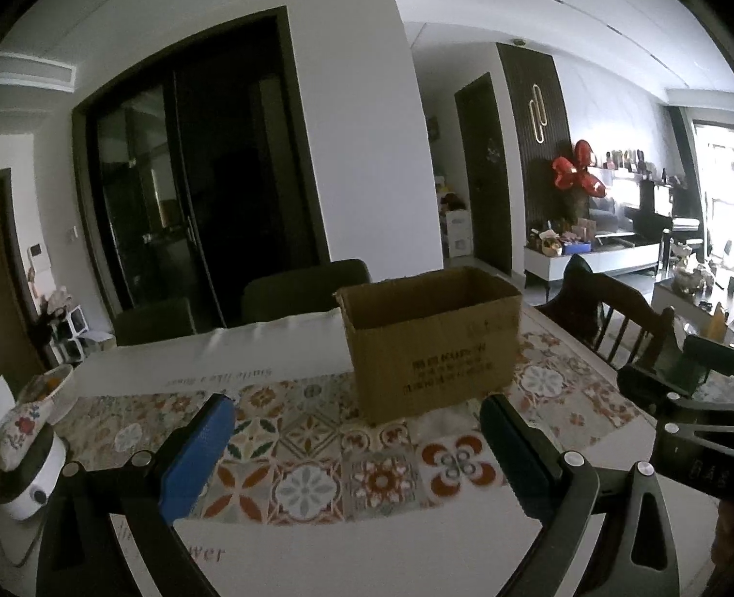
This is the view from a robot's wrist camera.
[request] Distance of the spot at column 557, row 210 from camera < 1 m?
[reply] No.
[request] Distance of the spot at column 595, row 441 from camera < 0.1 m?
[reply] No.
[request] Distance of the spot at column 237, row 131 from camera < 0.6 m?
[reply] No.
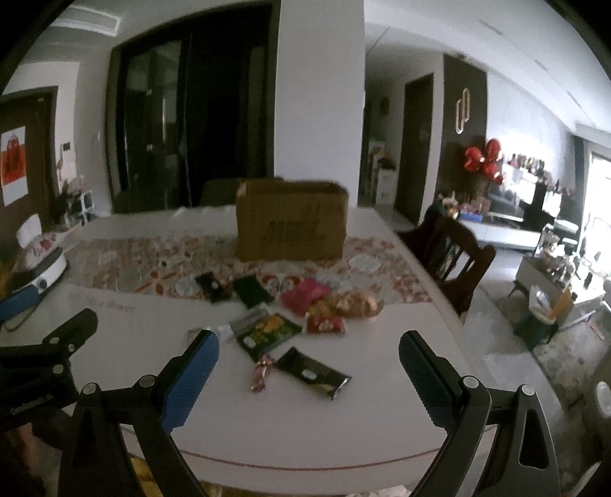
[request] Distance of the spot at column 186, row 320 from camera < 0.2 m?
[reply] No.
[request] Distance of the spot at column 478, row 219 from camera < 0.9 m?
[reply] No.
[request] Distance of the spot at column 363, row 72 from camera < 2 m?
[reply] Yes.
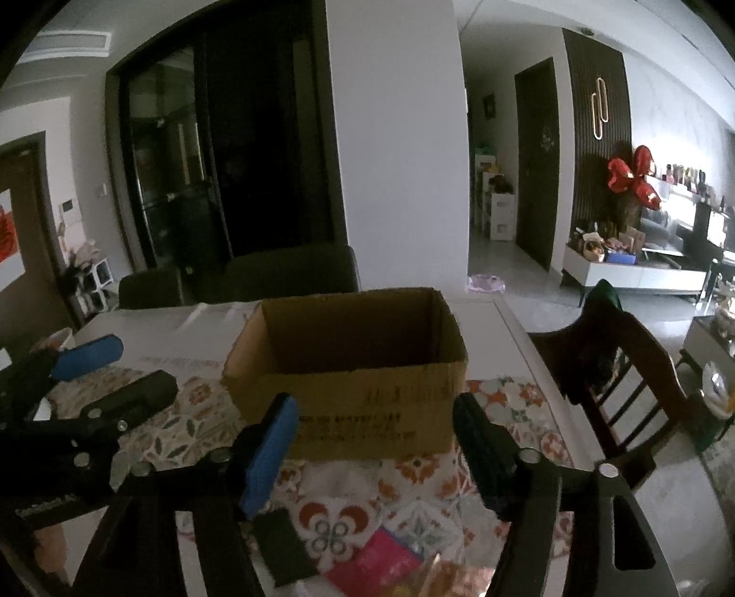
[request] Distance of the spot at column 433, row 268 from camera < 0.7 m?
[reply] No.
[request] Distance of the spot at column 365, row 127 from camera < 0.5 m?
[reply] No.
[request] Distance of the spot at column 492, row 165 from camera < 1.6 m?
[reply] No.
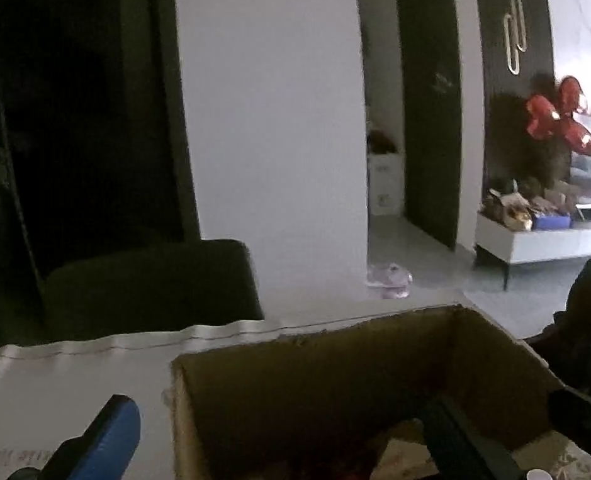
[request] Distance of the spot at column 560, row 85 from camera < 4 m?
[reply] Yes.
[request] Distance of the spot at column 338, row 181 from camera < 2 m?
[reply] Yes.
[request] Distance of the spot at column 236, row 168 from camera < 0.72 m?
[reply] No.
